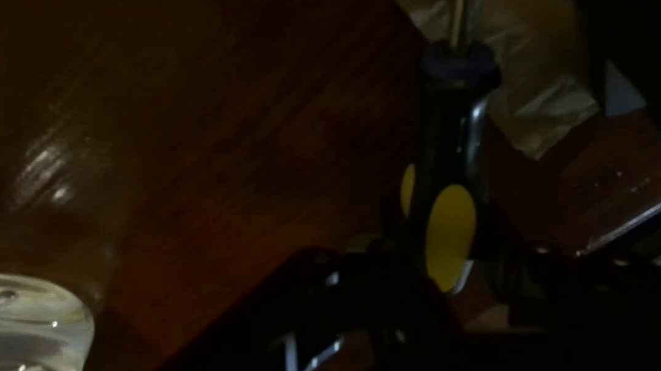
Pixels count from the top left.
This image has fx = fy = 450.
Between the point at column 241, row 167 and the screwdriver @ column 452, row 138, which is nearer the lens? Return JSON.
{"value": "screwdriver @ column 452, row 138"}
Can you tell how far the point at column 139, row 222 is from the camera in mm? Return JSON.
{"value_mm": 181}
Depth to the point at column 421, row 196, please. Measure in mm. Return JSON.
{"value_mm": 143}
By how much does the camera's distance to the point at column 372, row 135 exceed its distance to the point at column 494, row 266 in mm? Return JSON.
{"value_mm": 24}
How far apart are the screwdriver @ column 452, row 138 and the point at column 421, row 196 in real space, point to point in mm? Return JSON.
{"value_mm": 22}
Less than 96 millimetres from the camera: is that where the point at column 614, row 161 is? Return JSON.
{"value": false}
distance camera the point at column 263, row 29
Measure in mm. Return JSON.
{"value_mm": 138}
